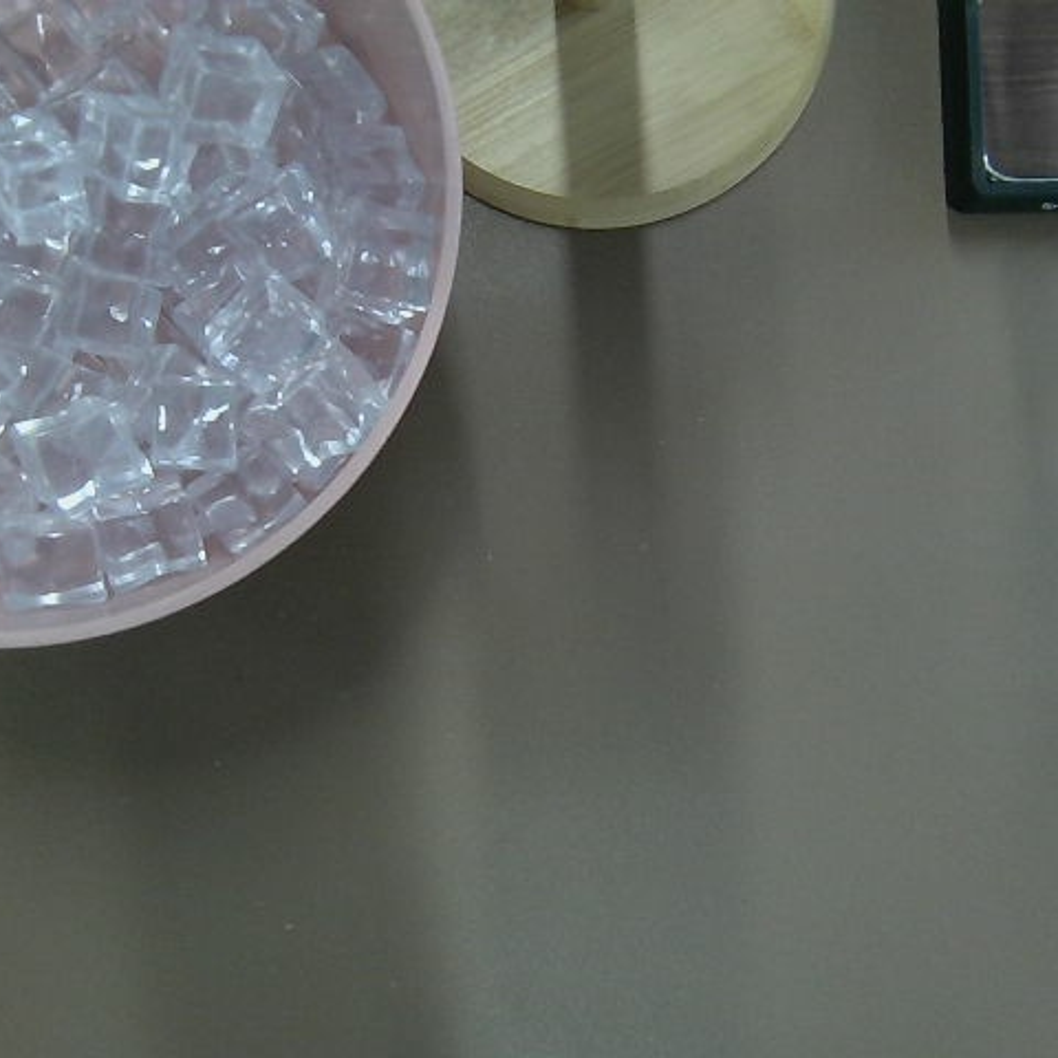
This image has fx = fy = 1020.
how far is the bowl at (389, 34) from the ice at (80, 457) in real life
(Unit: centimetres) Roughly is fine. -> ~13cm
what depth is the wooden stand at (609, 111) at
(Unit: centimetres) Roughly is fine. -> ~32cm
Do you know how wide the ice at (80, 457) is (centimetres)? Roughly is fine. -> ~3cm
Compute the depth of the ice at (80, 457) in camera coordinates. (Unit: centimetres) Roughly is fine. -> ~26cm
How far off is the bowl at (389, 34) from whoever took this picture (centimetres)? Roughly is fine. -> ~24cm
